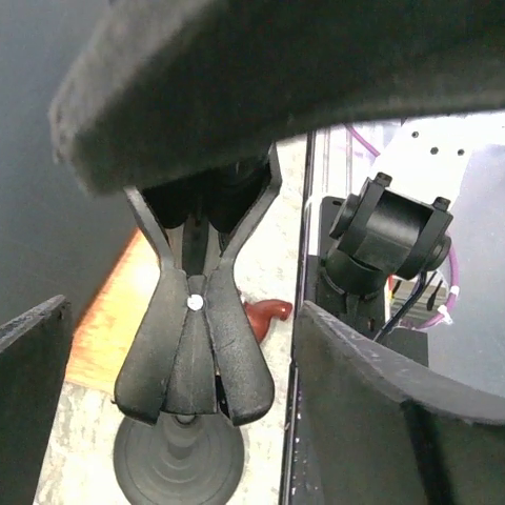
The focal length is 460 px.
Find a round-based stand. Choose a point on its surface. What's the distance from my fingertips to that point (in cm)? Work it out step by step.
Where the fingertips would meet: at (183, 308), depth: about 14.9 cm
Round-based stand: at (176, 457), depth: about 37.3 cm
Ahead = object depth - fingertip depth = 37.3 - 14.9 = 22.4 cm
Right of the fingertips: about -1.5 cm
Down from the fingertips: about 14.9 cm
Straight-line distance = sqrt(ahead^2 + right^2 + down^2) = sqrt(22.4^2 + (-1.5)^2 + 14.9^2) = 26.9 cm
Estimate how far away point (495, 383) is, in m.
0.431
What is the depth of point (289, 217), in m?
0.525
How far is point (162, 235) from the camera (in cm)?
13.0
